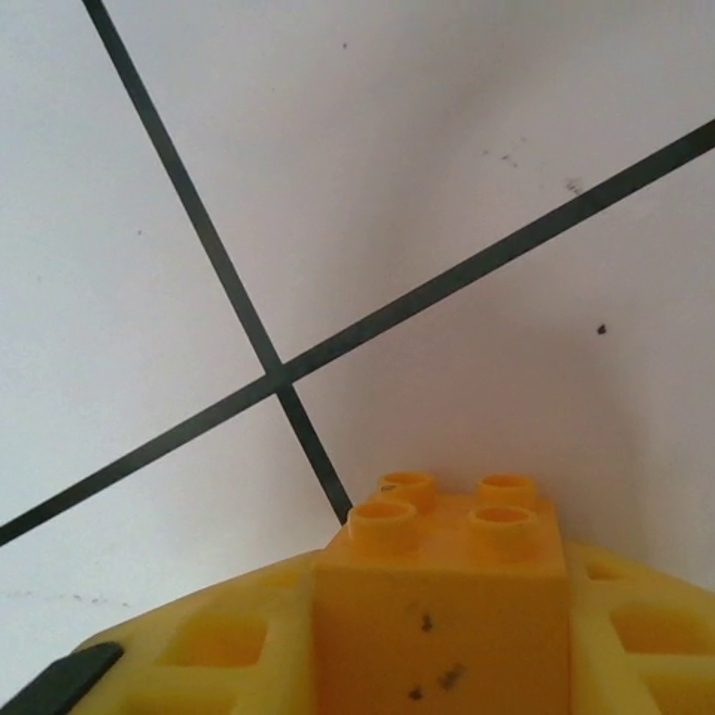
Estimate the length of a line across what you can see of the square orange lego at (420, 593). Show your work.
Real size ≈ 3.0 cm
Edges: (313, 593), (569, 593)
Apparent size = 569 - 313 = 256 px
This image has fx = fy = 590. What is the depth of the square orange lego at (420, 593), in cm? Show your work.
Distance from the camera = focal length × real size / apparent size = 590 × 3.0 / 256 = 6.9 cm
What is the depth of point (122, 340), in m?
0.118
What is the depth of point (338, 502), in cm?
10.9
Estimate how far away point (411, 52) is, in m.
0.101
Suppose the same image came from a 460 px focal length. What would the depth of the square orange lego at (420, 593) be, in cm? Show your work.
Distance from the camera = focal length × real size / apparent size = 460 × 3.0 / 256 = 5.4 cm
